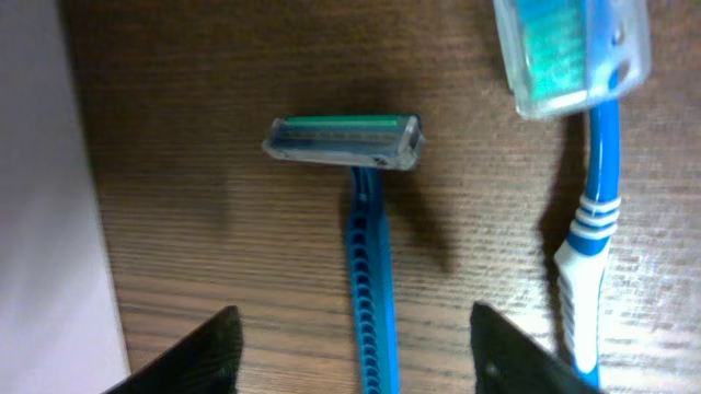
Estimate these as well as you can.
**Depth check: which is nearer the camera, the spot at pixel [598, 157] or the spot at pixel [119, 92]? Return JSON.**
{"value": "spot at pixel [598, 157]"}

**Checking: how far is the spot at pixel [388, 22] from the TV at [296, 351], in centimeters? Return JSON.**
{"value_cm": null}

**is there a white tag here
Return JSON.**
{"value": false}

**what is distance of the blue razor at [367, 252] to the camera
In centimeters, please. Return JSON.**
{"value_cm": 10.6}

